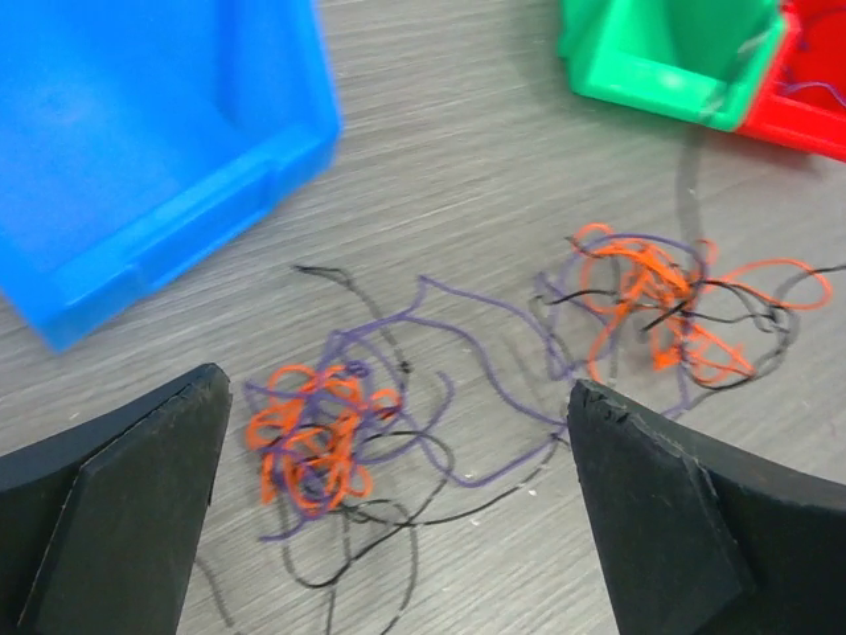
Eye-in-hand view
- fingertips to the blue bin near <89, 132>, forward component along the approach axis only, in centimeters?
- Along the tool axis, the blue bin near <89, 132> sits beyond the tool tip by 17.2 cm.
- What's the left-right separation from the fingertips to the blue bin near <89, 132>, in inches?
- Seen from the wrist camera, the blue bin near <89, 132> is offset from the fingertips by 6.2 in to the left.
